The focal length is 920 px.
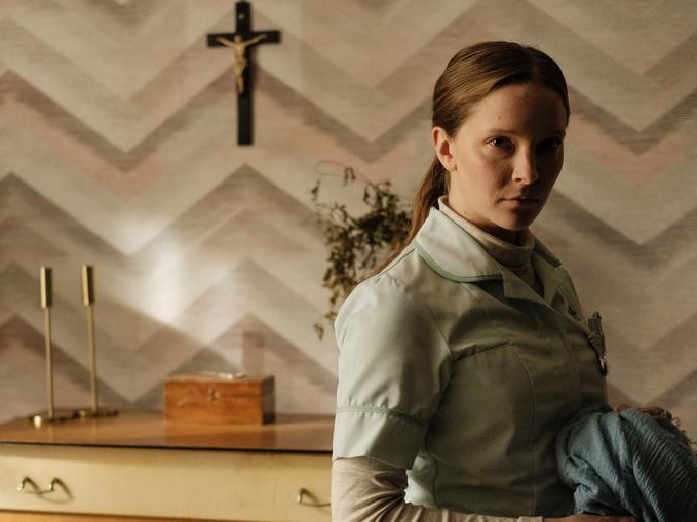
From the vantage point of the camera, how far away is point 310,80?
9.11 feet

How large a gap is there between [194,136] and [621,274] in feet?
4.44

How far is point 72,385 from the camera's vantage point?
9.83 feet

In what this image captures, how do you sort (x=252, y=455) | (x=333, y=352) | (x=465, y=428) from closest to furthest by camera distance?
(x=465, y=428) → (x=252, y=455) → (x=333, y=352)

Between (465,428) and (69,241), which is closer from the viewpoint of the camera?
(465,428)

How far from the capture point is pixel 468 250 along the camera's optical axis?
4.37ft

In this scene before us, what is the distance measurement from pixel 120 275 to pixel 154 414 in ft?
1.53

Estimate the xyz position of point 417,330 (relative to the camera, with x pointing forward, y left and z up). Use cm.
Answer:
(122, -9, -9)

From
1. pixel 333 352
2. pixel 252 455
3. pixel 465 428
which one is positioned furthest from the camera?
pixel 333 352

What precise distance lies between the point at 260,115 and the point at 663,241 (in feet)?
4.08

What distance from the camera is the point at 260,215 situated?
2831 millimetres

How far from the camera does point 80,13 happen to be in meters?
2.95

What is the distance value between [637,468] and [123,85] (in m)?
2.20

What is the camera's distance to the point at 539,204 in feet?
4.36

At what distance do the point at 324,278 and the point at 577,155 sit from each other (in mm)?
809

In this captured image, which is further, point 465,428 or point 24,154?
point 24,154

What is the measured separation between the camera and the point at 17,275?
3016 mm

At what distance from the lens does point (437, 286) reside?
50.8 inches

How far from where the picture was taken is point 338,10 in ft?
9.05

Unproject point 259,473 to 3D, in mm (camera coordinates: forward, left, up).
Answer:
(2350, 229, -546)

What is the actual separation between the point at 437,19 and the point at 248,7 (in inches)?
23.0

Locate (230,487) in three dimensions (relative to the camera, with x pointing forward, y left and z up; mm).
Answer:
(2368, 305, -587)

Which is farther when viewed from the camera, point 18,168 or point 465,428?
point 18,168
